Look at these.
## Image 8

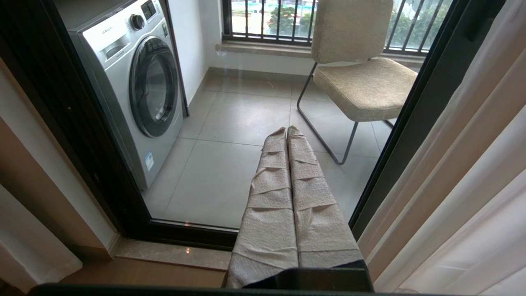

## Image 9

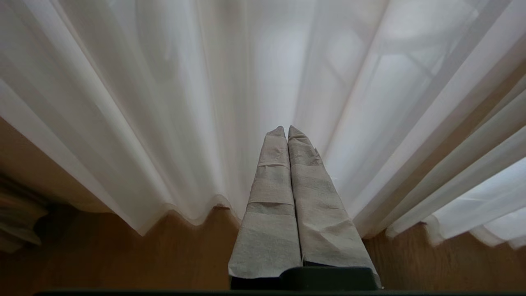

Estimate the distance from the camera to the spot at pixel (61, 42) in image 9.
0.64 metres
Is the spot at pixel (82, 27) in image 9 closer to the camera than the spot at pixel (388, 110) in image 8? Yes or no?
yes
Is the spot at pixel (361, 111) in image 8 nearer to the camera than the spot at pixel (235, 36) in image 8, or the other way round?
the spot at pixel (361, 111) in image 8
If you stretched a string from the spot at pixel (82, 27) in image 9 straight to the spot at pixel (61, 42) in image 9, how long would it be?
0.07 metres
